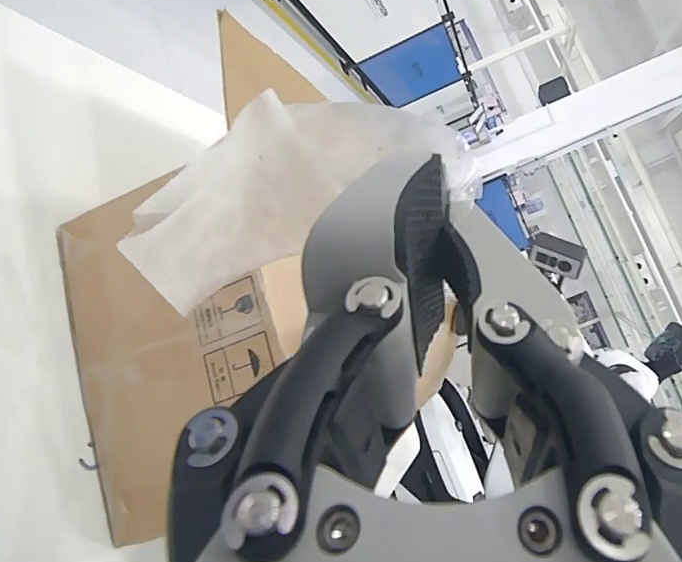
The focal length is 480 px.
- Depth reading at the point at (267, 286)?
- 0.33 metres
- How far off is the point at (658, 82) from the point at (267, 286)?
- 5.11 metres
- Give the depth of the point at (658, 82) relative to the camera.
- 3.93 metres
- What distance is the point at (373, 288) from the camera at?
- 0.09 metres
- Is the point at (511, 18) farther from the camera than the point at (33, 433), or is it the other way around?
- the point at (511, 18)
